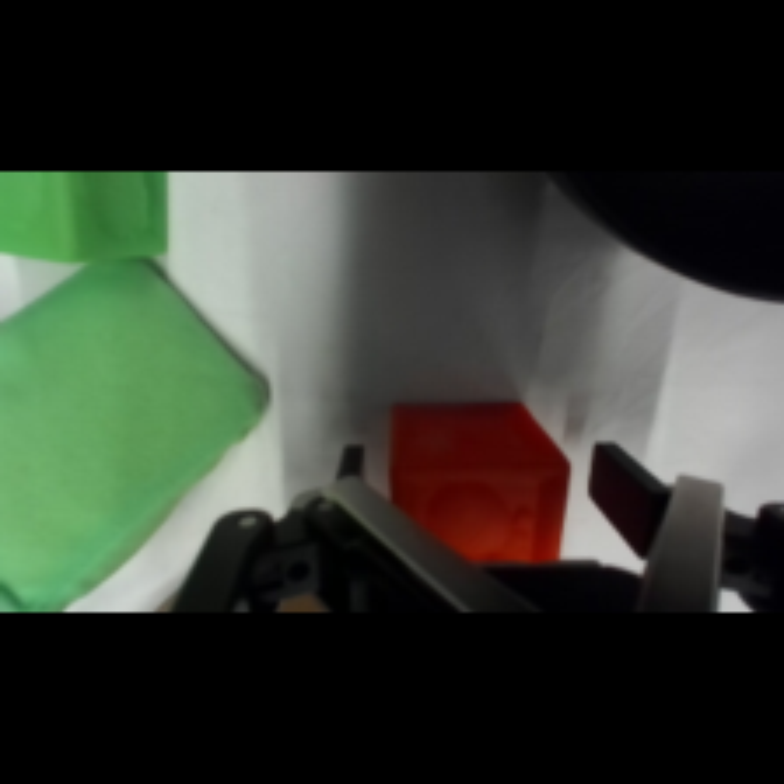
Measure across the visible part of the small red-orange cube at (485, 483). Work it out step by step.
Real size: about 5.7 cm
Opposite edges: (390, 483), (568, 483)
Size in the image = 568 - 390 = 178 px
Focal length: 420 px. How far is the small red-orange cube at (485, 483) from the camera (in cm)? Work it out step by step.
Distance = focal length * real size / size in the image = 420 * 5.7 / 178 = 13.4 cm
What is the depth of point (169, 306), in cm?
15.3
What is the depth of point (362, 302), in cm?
16.4
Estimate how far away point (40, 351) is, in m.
0.132
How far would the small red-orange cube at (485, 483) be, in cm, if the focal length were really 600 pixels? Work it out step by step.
Distance = focal length * real size / size in the image = 600 * 5.7 / 178 = 19.2 cm
